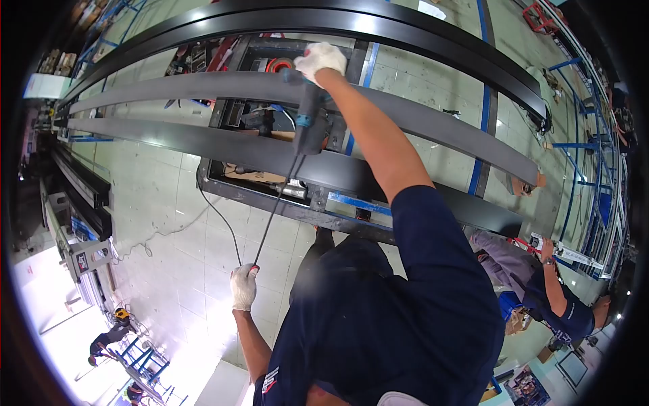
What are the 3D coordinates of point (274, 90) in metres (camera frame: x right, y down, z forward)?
(-0.164, -0.335, 0.574)

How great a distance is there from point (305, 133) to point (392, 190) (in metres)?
0.303

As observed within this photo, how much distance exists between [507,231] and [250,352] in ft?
3.297

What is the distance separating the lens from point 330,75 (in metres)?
0.378

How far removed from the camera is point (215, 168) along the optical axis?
0.775 m

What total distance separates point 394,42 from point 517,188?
1.593 m

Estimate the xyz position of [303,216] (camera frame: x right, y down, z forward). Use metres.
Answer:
(-0.076, 0.064, 0.691)

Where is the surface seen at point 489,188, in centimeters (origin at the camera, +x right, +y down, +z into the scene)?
(132.1, -7.2, 130.1)

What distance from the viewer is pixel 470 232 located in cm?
67.3

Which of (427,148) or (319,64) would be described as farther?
(427,148)

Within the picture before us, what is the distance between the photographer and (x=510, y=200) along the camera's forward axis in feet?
4.468

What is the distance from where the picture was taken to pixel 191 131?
0.615 m

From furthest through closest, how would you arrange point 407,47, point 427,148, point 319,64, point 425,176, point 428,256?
point 427,148 > point 407,47 > point 319,64 > point 425,176 > point 428,256

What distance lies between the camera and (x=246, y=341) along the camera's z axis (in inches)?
16.78

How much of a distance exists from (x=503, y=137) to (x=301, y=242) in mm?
1947

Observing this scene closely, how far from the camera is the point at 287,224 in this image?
1480 millimetres

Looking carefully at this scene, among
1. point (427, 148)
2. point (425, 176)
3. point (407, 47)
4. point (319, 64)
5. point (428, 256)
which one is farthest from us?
point (427, 148)

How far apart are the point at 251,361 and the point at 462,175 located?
1.687 metres

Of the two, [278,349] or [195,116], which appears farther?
[195,116]

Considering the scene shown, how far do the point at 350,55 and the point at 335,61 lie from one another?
0.297 metres

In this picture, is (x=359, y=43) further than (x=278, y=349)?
Yes

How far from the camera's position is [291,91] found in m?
0.574

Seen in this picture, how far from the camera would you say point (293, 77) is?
505 millimetres
